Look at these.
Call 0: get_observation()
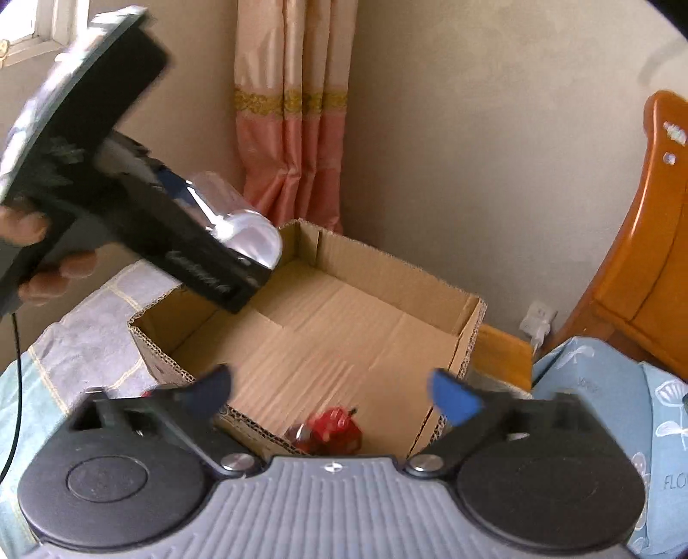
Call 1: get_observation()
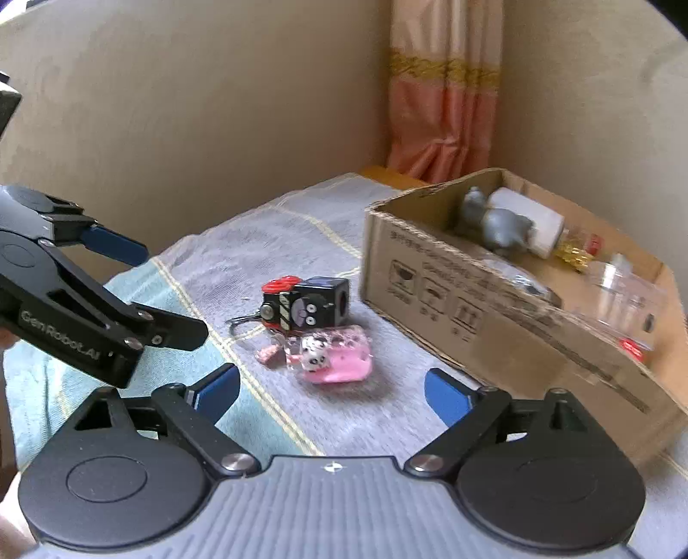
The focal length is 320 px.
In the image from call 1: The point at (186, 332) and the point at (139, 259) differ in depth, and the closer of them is the point at (186, 332).
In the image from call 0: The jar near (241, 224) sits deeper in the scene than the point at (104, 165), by 0.103 meters.
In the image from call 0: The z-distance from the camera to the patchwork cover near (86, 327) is 0.306 meters.
